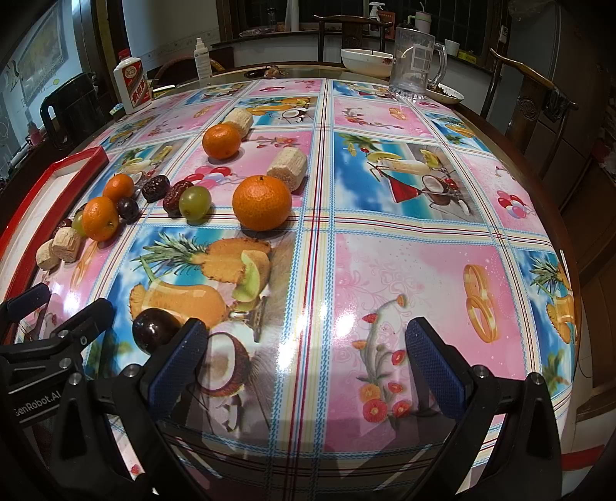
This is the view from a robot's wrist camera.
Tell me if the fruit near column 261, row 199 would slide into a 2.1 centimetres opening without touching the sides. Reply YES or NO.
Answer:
NO
